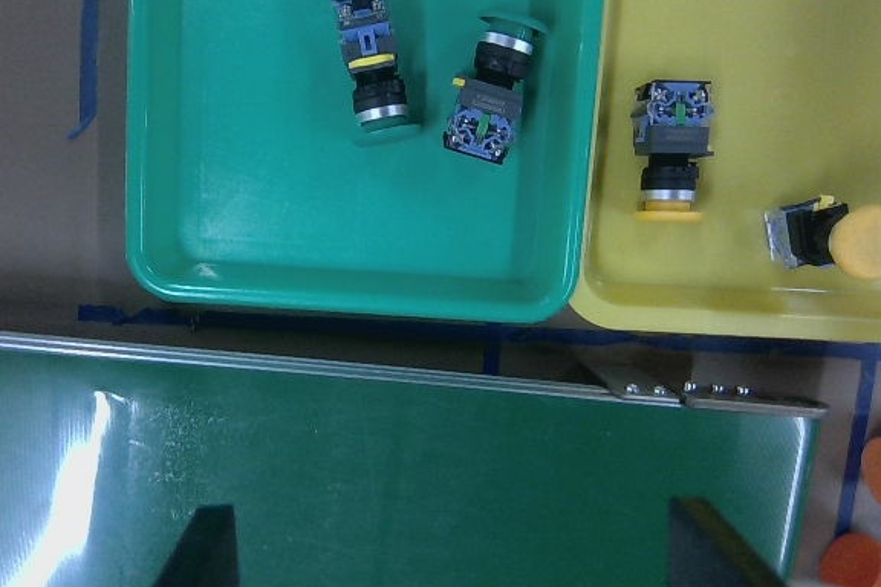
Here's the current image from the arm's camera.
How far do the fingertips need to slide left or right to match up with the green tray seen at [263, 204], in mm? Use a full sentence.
The lateral offset of the green tray seen at [263, 204] from the gripper fingertips is 89 millimeters to the left.
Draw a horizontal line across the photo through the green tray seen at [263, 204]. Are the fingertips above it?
No.
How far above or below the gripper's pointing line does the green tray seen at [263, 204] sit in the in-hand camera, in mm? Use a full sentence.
In the gripper's frame, the green tray seen at [263, 204]'s up/down displacement from the approach line is 63 millimeters up.
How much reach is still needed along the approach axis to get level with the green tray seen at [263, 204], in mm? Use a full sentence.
Depth-wise, along the approach, the green tray seen at [263, 204] lies in front of the fingers by 261 millimeters.
